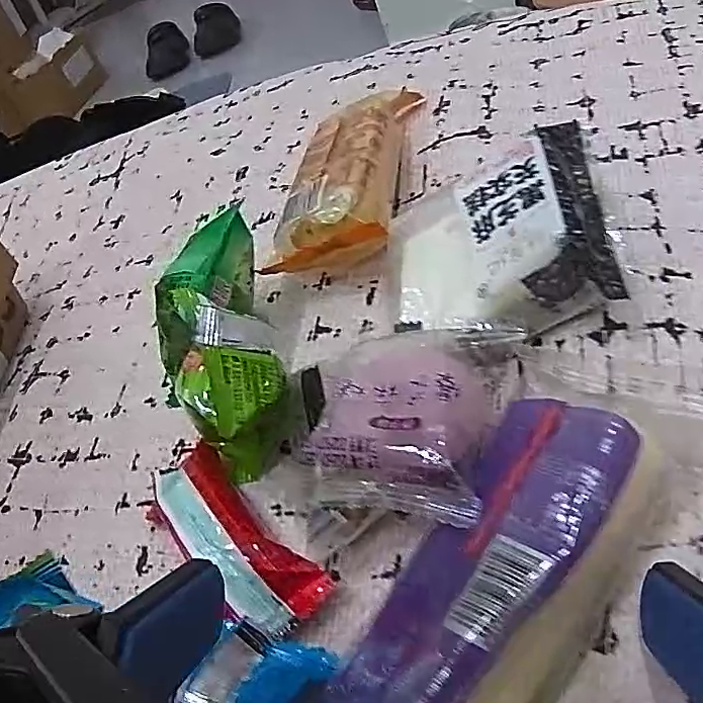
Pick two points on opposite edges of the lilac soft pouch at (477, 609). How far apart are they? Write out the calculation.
Physical size ≈ 4.2 cm
Edge pixels: (409, 564), (572, 671)
Size in the image = √((572 - 409)² + (671 - 564)²) = 195 px
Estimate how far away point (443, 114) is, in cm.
29.7
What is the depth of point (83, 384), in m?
0.278
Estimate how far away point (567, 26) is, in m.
0.326
